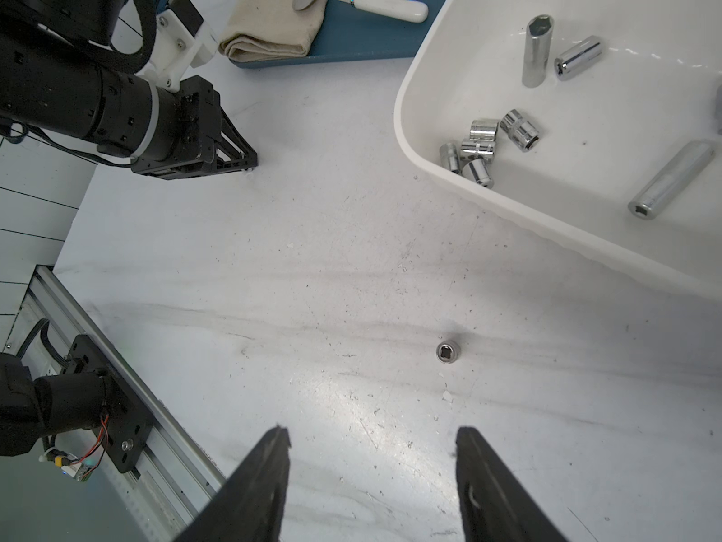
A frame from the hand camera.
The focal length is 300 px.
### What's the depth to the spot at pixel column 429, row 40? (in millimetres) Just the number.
215

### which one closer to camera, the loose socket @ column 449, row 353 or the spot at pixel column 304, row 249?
loose socket @ column 449, row 353

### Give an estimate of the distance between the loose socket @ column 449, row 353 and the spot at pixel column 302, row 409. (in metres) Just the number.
0.152

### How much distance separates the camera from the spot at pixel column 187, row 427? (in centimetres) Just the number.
34.5

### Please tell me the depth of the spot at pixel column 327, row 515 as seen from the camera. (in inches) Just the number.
10.3

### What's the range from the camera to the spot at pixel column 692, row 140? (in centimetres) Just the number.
19.1

